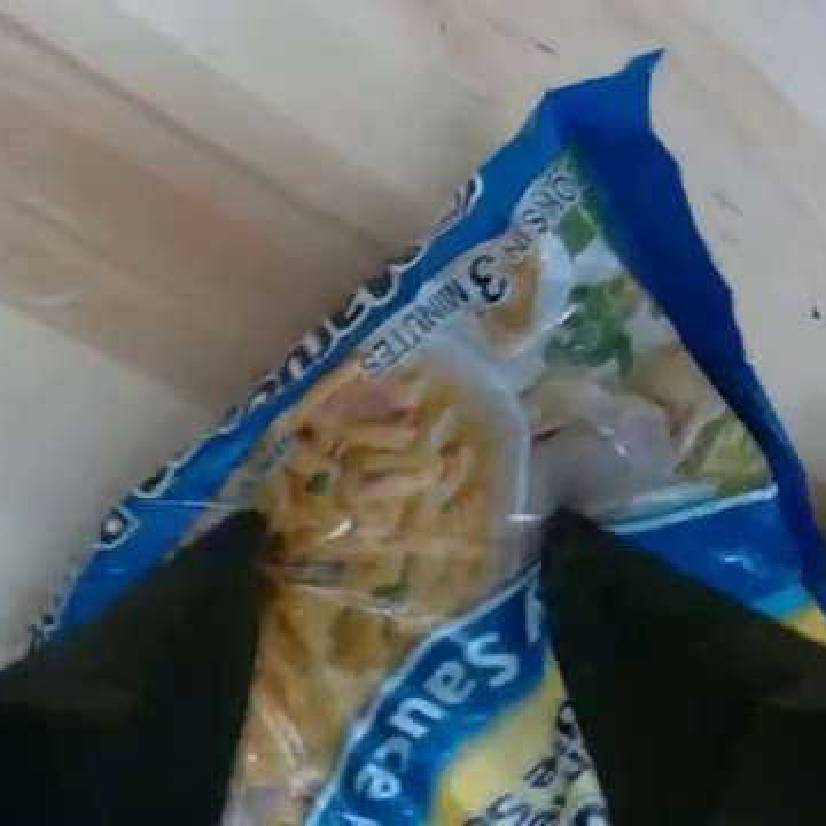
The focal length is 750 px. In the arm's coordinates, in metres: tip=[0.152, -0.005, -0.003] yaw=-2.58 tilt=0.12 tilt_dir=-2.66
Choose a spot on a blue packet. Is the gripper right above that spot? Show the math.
Blue packet: pixel (508, 496)
Going straight down, the gripper lands at: (406, 545)
Gap right in the picture ≈ 0.011 m
Gap up in the picture ≈ 0.013 m
Picture right, in the arm's axes = (cos(yaw), sin(yaw)) = (cos(-2.58), sin(-2.58)) = (-0.846, -0.533)
Picture up, in the arm's axes = (-sin(yaw), cos(yaw)) = (0.533, -0.846)
Move = gap right × picture right + gap up × picture up = 0.011 × (-0.846, -0.533) + 0.013 × (0.533, -0.846) = (-0.002, -0.017) m
Goal = tip + move = (0.152, -0.005) + (-0.002, -0.017) = (0.150, -0.022) m
Distance to move = √((-0.002)² + (-0.017)²) = 0.017 m
Lined up (within 0.02 m)? 0.017 < 0.02, so yes
